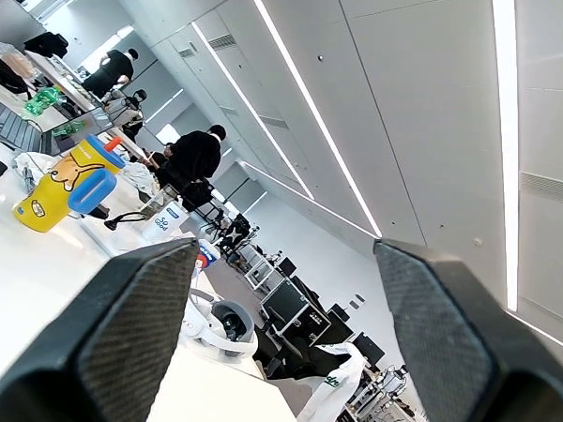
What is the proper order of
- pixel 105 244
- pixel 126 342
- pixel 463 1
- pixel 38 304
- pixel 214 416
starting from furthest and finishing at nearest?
pixel 463 1
pixel 105 244
pixel 214 416
pixel 38 304
pixel 126 342

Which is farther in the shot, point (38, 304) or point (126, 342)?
point (38, 304)

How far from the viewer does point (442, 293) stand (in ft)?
0.198

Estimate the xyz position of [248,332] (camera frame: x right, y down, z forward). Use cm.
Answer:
(-9.1, 33.2, 75.7)

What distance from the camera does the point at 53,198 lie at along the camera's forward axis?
0.535 meters

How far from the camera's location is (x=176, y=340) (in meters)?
0.081

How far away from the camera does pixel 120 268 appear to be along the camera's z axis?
0.217 feet

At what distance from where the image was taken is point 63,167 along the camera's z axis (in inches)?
21.21

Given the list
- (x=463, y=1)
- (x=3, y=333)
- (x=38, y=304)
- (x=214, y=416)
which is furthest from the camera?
(x=463, y=1)

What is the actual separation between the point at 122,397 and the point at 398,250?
75mm

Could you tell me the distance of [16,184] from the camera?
0.609 meters

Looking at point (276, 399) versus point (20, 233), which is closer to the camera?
point (20, 233)

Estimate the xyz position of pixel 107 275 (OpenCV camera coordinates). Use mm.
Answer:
(-39, 15, 64)

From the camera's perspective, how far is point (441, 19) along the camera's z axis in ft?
6.140

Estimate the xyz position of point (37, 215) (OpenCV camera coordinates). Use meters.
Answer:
(-0.452, 0.008, 0.530)

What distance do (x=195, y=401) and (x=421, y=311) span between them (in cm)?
54.3

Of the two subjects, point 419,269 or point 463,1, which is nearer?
point 419,269

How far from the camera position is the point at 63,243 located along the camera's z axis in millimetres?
570

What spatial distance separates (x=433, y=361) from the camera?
6.3 centimetres

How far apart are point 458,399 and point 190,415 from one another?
51.4cm

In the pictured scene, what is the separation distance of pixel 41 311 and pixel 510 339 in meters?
0.507
